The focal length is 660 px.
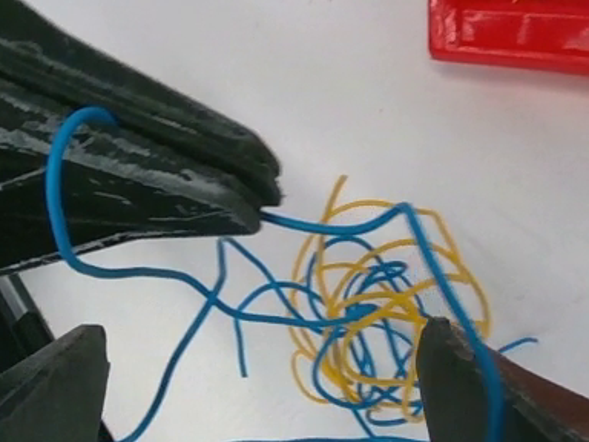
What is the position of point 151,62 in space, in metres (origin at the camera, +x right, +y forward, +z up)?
(-0.099, 0.456, 0.108)

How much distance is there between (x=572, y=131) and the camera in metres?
0.322

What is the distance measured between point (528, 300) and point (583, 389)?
4.5cm

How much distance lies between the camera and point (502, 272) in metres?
0.312

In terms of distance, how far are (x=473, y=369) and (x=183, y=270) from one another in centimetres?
29.3

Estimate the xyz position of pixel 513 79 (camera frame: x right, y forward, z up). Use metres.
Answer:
(0.110, 0.344, 0.071)

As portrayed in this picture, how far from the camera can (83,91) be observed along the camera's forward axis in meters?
0.109

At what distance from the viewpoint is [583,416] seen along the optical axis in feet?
0.294

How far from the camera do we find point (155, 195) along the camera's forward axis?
0.373 feet

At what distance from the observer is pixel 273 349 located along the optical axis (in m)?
0.347

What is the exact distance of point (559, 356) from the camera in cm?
29.0

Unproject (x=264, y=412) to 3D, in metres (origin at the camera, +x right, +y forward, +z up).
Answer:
(-0.016, 0.337, -0.099)

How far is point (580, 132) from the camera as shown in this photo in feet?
1.049

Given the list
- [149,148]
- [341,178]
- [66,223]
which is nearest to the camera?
[149,148]

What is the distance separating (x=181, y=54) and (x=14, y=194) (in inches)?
13.17

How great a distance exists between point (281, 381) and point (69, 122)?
0.840 feet

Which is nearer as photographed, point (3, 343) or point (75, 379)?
point (75, 379)

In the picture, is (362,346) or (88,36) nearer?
(362,346)

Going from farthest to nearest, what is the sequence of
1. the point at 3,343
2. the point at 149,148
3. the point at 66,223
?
the point at 3,343
the point at 66,223
the point at 149,148

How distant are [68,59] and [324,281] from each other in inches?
9.86

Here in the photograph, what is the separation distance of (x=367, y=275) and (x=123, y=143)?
243 mm

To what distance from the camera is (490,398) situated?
0.103 meters

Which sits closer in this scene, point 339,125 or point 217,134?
point 217,134
